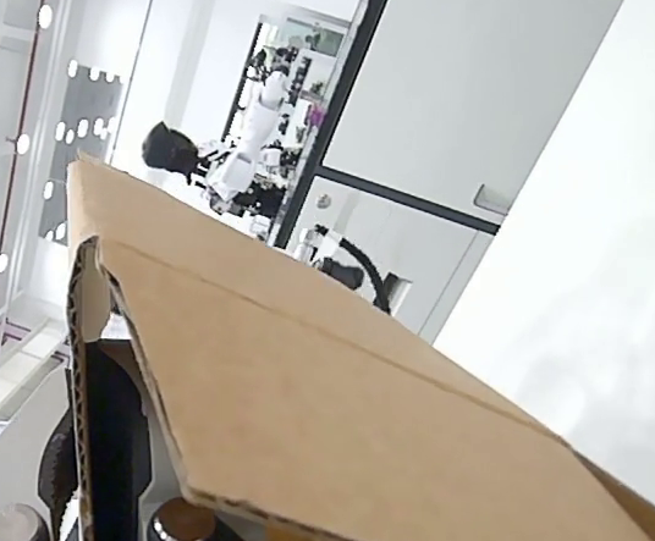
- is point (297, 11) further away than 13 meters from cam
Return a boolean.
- false
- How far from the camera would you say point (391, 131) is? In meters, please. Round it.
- Roughly 1.02 meters.
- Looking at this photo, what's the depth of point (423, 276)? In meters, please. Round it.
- That's 1.06 meters.
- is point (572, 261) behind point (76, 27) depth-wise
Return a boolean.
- false
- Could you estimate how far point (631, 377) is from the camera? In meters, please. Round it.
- 0.45 meters or so.
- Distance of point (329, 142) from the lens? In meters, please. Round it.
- Approximately 1.03 meters.
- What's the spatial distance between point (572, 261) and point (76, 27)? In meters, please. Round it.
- Estimated: 7.45 meters.
